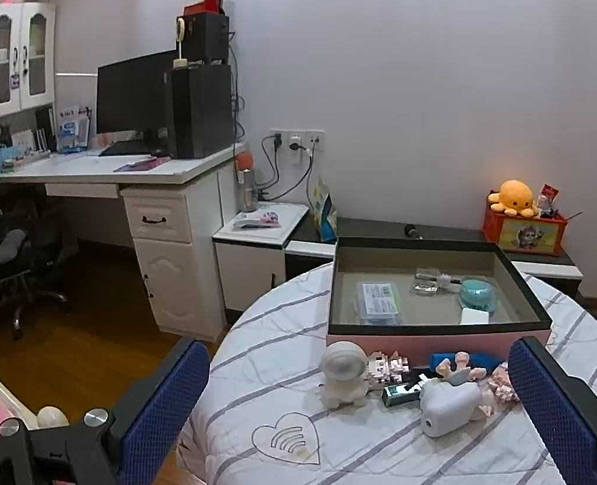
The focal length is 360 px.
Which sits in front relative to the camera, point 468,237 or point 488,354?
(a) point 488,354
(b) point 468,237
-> (a) point 488,354
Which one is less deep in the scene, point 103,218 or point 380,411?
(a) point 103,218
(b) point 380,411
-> (b) point 380,411
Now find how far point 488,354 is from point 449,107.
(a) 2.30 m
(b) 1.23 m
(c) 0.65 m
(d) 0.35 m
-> (b) 1.23 m
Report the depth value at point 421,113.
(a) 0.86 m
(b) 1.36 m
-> (b) 1.36 m
